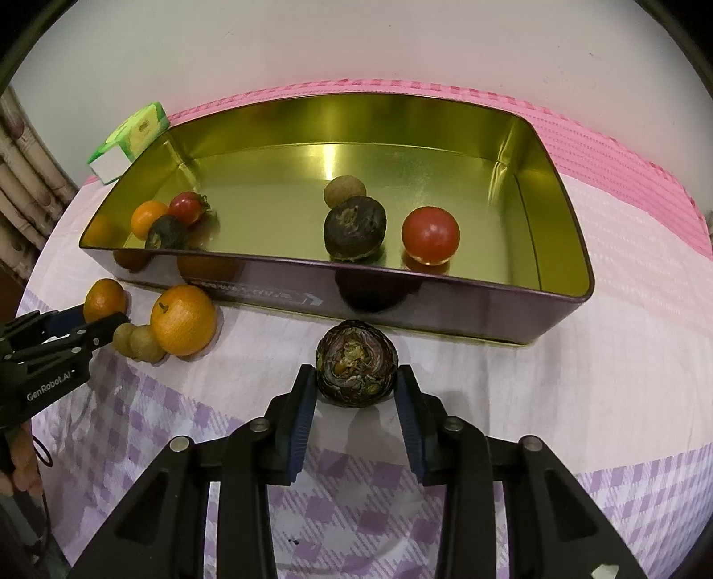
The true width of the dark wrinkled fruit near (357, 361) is 3.6 centimetres.
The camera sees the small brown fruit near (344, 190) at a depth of 15.3 centimetres.
